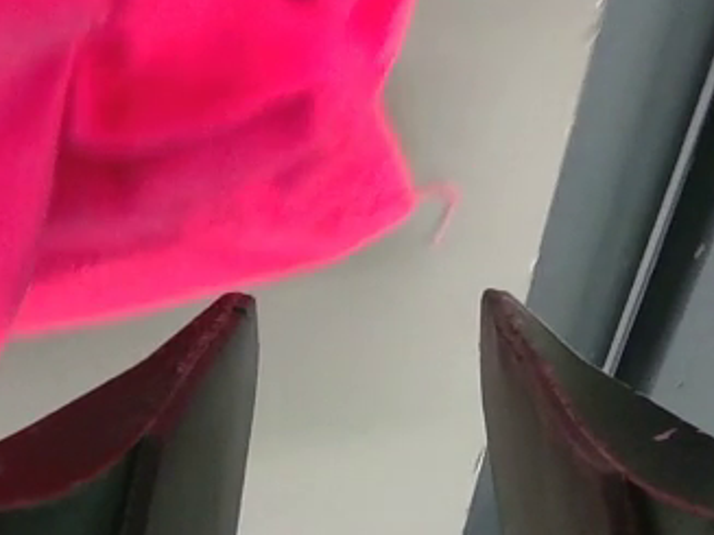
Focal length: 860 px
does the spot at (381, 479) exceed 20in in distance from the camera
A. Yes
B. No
B
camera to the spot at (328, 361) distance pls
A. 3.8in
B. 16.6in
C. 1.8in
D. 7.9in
D
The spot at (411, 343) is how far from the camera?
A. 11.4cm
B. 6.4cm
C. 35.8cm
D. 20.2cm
D
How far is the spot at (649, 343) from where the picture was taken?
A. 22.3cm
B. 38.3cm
A
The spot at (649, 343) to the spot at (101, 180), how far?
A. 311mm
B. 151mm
B
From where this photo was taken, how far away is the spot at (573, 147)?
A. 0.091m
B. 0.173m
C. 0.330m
B
